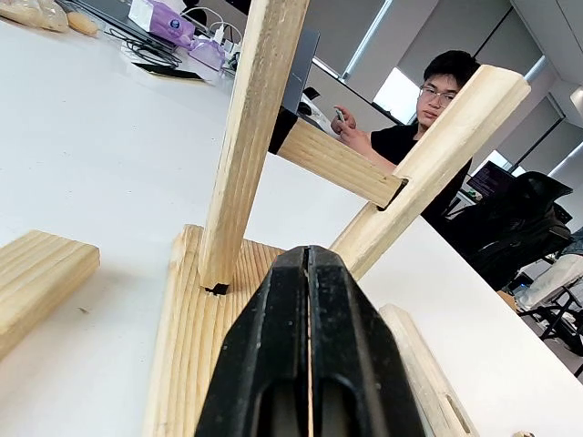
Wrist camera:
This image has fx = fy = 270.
[INFO] sensor-to-pixel (320,297) distance: 66 millimetres
[INFO] Euclidean pixel (61,40)–pixel (320,297): 584 millimetres
[INFO] estimated 3D distance, pixel (357,237) to pixel (313,163): 76 millimetres
[INFO] pixel (54,157) range from camera: 227 millimetres
[INFO] pixel (313,163) vs pixel (413,188) nearer camera: pixel (313,163)
